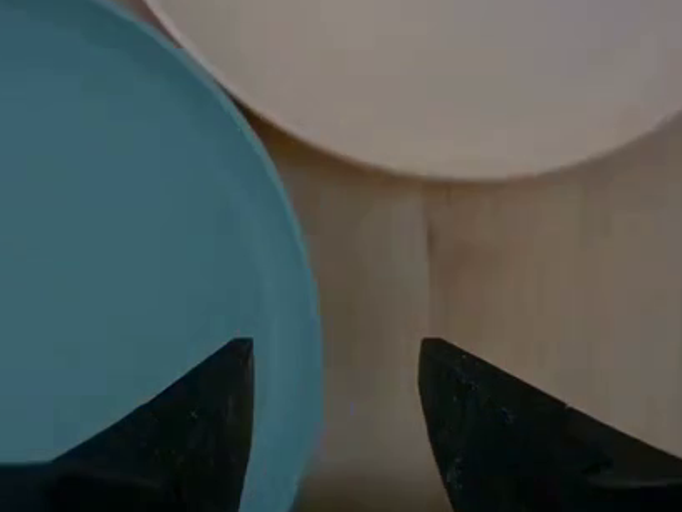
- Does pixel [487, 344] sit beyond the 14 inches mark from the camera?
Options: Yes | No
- No
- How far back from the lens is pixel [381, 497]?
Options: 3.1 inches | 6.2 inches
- 6.2 inches
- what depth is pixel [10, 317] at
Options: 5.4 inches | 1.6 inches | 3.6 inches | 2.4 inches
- 5.4 inches
